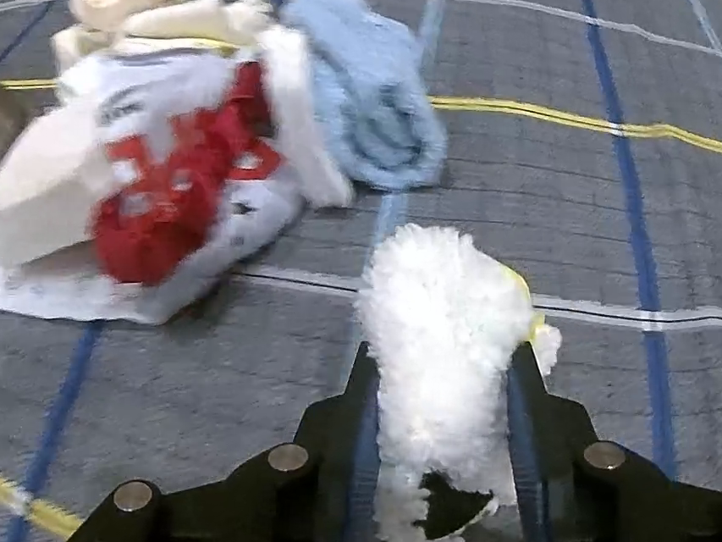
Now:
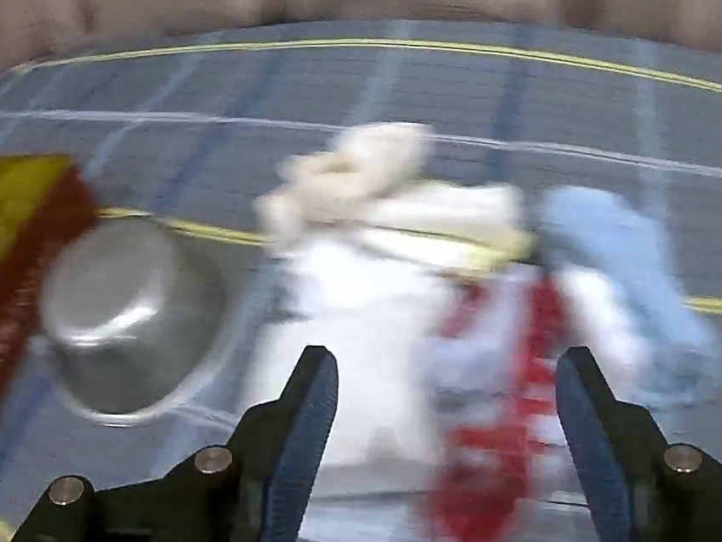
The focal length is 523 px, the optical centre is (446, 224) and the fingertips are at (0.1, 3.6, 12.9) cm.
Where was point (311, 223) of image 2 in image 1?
[88, 47]
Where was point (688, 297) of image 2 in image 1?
[447, 97]
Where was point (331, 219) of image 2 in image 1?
[102, 39]
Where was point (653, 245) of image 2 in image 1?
[398, 40]
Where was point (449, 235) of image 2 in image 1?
[190, 36]
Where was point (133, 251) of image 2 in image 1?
out of view
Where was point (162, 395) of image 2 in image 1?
out of view
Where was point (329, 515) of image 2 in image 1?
[49, 290]
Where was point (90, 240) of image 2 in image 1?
out of view
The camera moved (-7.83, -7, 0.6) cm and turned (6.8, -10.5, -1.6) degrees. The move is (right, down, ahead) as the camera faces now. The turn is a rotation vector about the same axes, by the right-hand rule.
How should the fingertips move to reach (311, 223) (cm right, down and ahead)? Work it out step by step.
In image 1: (88, 47)
Lens distortion: too large to triangulate
Depth ~ 25.4 cm
Right of the camera ~ -6.7 cm
Down from the camera ~ 0.0 cm
Offset = (right, down, depth) - fingertips = (-6.7, 0.0, 25.4) - (0.1, 3.6, 12.9) = (-6.8, -3.6, 12.5) cm
Between the fingers? no
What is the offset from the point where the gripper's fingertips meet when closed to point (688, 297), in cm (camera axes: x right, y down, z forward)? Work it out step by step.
In image 1: (447, 97)
Lens distortion: too large to triangulate
Depth ~ 24.9 cm
Right of the camera ~ 12.6 cm
Down from the camera ~ 3.8 cm
Offset = (right, down, depth) - fingertips = (12.6, 3.8, 24.9) - (0.1, 3.6, 12.9) = (12.5, 0.2, 12.0) cm
Between the fingers? no
